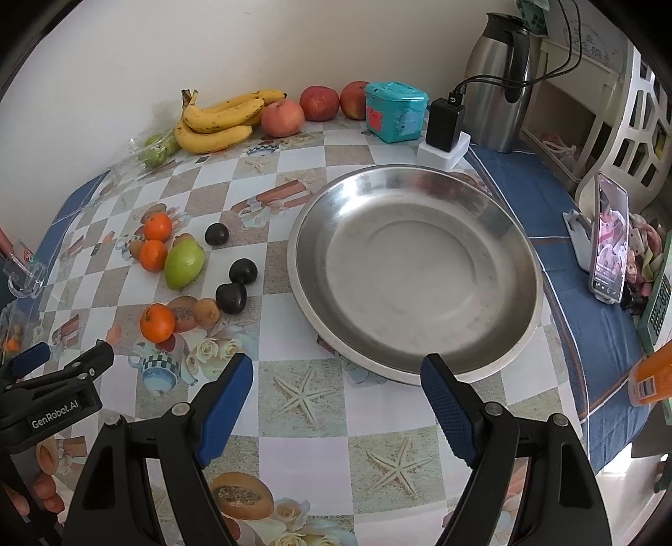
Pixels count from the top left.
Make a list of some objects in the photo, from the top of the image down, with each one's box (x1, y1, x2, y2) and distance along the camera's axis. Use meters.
- red apple: [340, 81, 369, 120], 0.359 m
- teal plastic box: [365, 82, 428, 143], 0.294 m
- red apple: [299, 86, 339, 121], 0.362 m
- yellow banana: [203, 89, 287, 113], 0.355 m
- yellow banana: [174, 91, 252, 154], 0.354 m
- yellow banana: [182, 91, 265, 133], 0.333 m
- black power adapter: [425, 93, 465, 152], 0.247 m
- red apple: [261, 99, 304, 138], 0.334 m
- green pear: [138, 134, 168, 169], 0.354 m
- round metal tray: [288, 165, 542, 385], 0.233 m
- small orange fruit: [144, 212, 173, 242], 0.252 m
- green pear: [164, 239, 205, 290], 0.215 m
- small orange fruit: [139, 240, 168, 272], 0.229 m
- small orange fruit: [140, 303, 175, 343], 0.188 m

